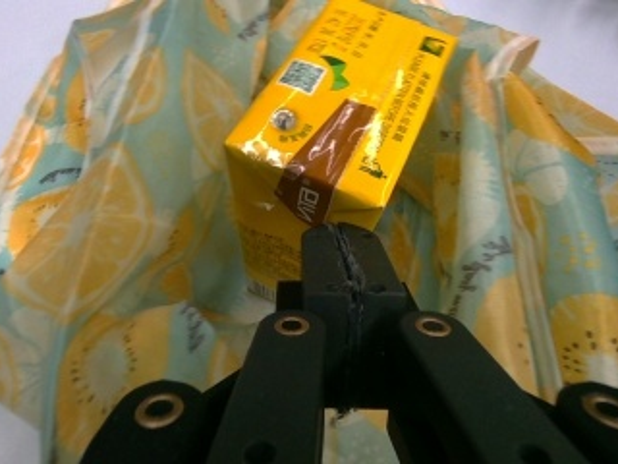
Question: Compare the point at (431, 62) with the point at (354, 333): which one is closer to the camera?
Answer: The point at (354, 333)

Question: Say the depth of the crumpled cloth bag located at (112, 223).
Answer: About 4.6 inches

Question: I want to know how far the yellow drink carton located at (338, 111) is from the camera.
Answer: About 4.9 inches

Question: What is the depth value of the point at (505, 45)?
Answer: About 6.5 inches

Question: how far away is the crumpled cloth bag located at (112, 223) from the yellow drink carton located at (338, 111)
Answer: About 2.9 inches

